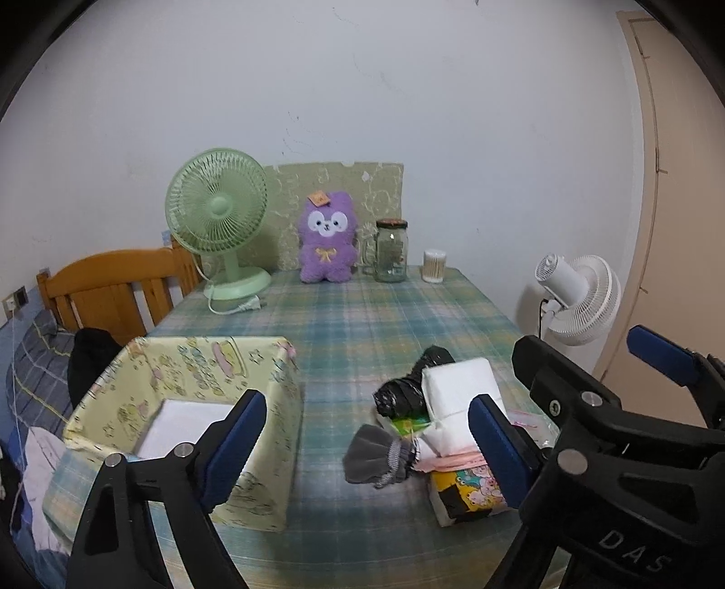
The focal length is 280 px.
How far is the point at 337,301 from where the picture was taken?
1.798ft

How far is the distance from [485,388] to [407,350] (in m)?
0.176

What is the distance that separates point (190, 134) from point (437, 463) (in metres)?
0.849

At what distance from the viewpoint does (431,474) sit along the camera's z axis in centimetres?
20.6

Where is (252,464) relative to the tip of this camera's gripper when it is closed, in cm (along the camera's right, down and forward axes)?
(-6.5, 5.1, 0.5)

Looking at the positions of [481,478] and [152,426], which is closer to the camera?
[481,478]

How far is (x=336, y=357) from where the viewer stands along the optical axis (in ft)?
1.280

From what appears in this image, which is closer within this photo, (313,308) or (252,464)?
(252,464)

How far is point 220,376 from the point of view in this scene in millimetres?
260

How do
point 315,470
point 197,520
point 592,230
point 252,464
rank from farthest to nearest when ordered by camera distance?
point 592,230, point 315,470, point 252,464, point 197,520

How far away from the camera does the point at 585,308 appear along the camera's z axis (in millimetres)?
588

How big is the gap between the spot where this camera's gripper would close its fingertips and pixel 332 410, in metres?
0.190

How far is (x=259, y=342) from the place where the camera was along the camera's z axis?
0.824 ft

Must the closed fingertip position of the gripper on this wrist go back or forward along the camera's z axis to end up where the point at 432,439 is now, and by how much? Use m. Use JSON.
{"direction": "forward", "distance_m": 0.095}

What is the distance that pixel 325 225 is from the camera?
60.1cm

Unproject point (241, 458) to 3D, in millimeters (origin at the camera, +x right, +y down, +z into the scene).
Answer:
(-44, 51, 84)

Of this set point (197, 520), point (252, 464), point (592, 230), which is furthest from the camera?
point (592, 230)

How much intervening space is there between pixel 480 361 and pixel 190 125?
828mm

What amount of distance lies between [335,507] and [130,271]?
0.871 m

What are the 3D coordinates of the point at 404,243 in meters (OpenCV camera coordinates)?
(0.088, -0.163, 0.606)

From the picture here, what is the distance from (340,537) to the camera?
0.565 feet

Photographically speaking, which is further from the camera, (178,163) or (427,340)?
(178,163)

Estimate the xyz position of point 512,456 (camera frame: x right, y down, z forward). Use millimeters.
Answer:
(44, 42, 68)

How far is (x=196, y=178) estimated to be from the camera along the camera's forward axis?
0.399 meters

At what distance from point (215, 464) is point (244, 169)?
0.526 metres

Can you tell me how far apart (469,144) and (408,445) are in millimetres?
727

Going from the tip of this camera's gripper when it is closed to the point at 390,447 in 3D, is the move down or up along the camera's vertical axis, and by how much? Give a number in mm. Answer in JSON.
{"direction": "down", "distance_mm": 75}
